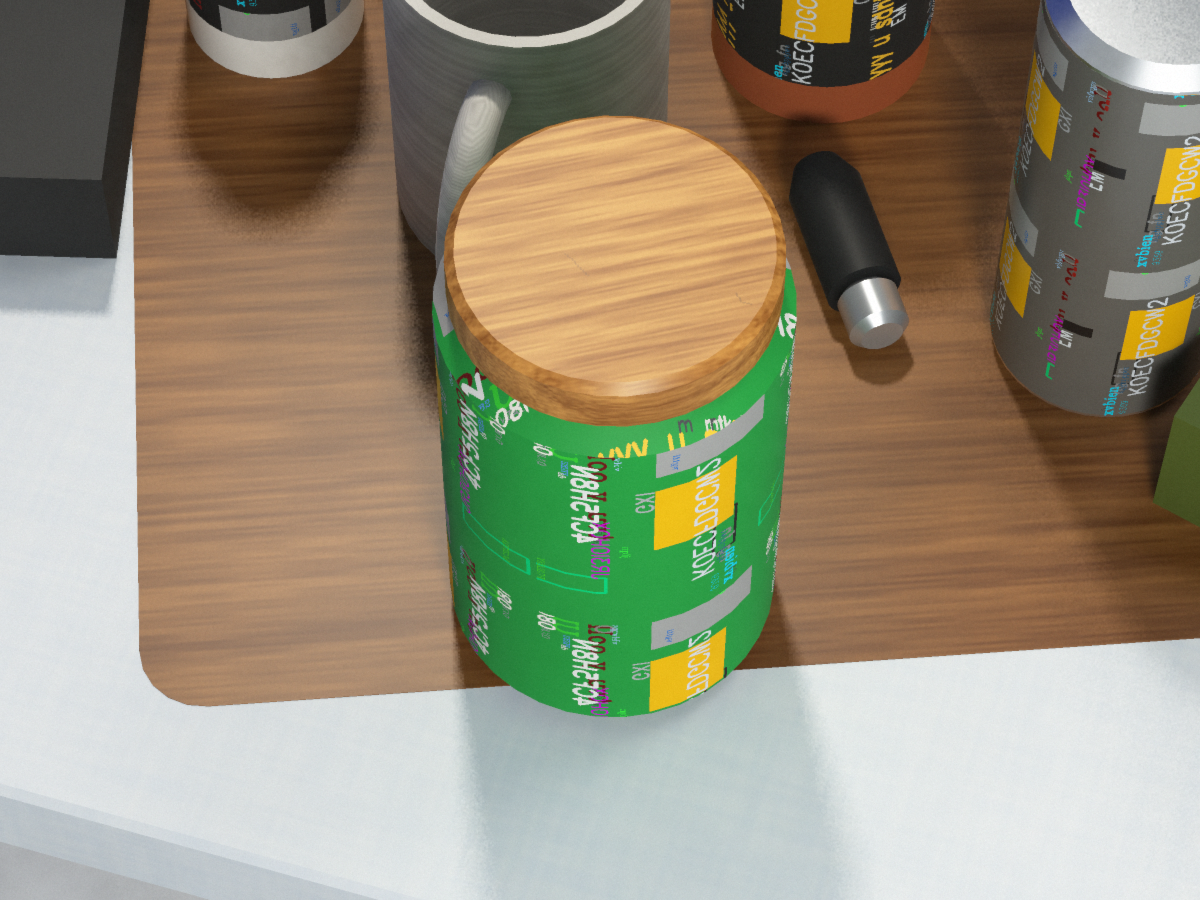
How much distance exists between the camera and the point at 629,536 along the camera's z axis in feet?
2.486

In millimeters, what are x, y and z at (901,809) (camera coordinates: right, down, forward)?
(67, 80, 820)

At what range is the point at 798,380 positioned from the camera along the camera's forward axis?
88.0 centimetres

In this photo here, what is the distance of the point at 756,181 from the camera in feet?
2.441

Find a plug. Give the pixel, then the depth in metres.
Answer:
(848, 249), 0.879 metres

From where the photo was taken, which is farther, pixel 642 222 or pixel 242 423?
pixel 242 423

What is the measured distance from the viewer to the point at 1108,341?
0.843 metres

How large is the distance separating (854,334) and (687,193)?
14.2cm

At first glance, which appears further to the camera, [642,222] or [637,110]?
[637,110]

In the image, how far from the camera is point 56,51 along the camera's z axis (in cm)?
89.2

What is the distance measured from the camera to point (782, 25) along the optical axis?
0.892 metres

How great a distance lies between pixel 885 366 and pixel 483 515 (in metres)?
0.147

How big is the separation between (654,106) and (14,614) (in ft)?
0.625

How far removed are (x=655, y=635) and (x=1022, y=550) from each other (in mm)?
107

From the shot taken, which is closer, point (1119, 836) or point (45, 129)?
point (1119, 836)

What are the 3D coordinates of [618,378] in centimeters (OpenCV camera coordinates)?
(0.4, -1.4, 71.8)

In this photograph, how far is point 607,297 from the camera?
2.387ft

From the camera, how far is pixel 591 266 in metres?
0.732
